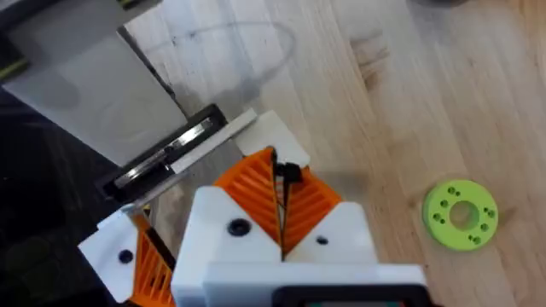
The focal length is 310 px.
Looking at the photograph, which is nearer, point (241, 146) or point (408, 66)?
point (241, 146)

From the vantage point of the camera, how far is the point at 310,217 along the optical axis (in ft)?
0.526

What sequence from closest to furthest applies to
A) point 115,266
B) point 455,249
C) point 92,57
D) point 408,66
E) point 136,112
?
point 92,57 < point 136,112 < point 115,266 < point 455,249 < point 408,66

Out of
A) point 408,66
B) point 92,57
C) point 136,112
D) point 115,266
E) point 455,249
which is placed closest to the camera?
point 92,57

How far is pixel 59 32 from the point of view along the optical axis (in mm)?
154

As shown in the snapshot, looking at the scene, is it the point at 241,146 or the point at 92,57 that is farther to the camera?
the point at 241,146

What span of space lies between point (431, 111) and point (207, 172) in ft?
1.012

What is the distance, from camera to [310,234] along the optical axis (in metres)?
0.142

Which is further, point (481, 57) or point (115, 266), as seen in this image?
point (481, 57)

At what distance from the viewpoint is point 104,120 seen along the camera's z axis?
192 mm

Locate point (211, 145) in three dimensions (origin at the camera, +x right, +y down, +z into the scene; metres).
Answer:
(-0.046, -0.003, 0.220)

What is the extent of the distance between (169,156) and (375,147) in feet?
0.934

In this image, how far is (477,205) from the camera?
39.0cm

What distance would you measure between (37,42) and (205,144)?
0.107 m

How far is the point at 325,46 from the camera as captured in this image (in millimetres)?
422

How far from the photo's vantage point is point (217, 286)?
105mm

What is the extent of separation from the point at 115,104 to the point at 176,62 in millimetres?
251

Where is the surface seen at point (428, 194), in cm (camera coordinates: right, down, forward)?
(19.6, 5.9, 40.2)

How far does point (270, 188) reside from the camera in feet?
0.560

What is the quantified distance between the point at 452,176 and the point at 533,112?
5.54 inches

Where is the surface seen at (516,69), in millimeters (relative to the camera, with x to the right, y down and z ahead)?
(323, -108, 420)

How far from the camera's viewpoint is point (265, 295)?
0.105m

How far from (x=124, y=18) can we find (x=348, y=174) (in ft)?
1.046
